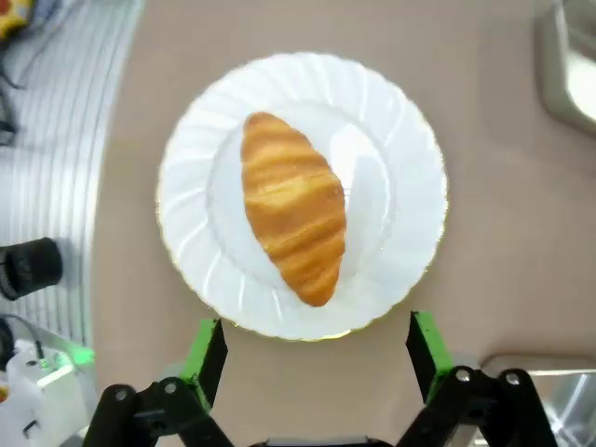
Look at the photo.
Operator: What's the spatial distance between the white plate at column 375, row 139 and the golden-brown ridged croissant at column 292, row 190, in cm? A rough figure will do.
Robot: 8 centimetres.
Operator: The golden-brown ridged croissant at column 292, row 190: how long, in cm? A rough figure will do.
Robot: 13 centimetres.
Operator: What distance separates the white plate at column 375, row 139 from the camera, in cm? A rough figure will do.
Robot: 24 centimetres.
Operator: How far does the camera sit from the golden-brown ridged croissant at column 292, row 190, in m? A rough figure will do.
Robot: 0.21 metres.
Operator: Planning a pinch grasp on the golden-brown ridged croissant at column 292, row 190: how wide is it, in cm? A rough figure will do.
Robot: 6 centimetres.
